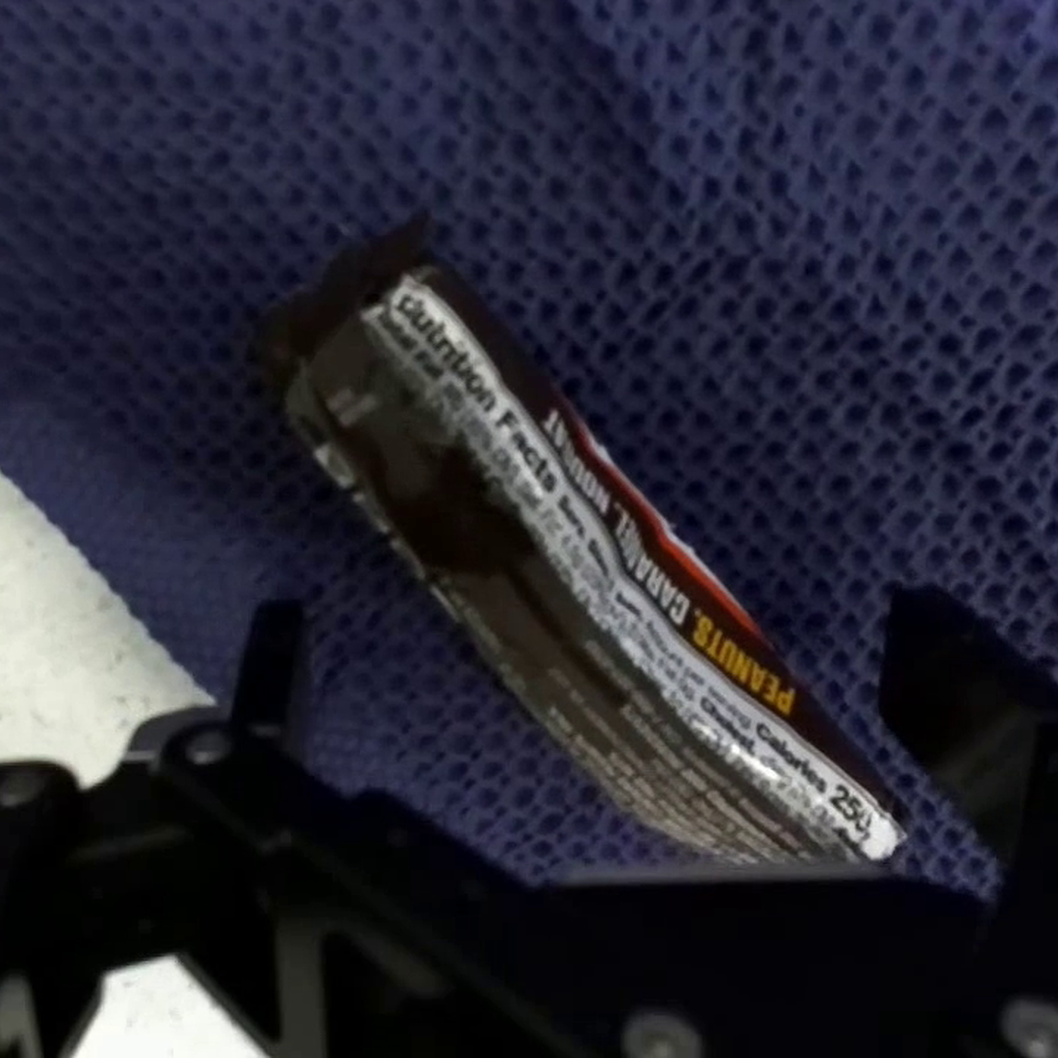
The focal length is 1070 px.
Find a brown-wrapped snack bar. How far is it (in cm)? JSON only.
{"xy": [623, 644], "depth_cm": 14.8}
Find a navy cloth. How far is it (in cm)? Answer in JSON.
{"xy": [891, 247], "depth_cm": 14.7}
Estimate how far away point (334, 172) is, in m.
0.15
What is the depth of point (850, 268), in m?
0.15
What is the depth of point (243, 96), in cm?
15.0
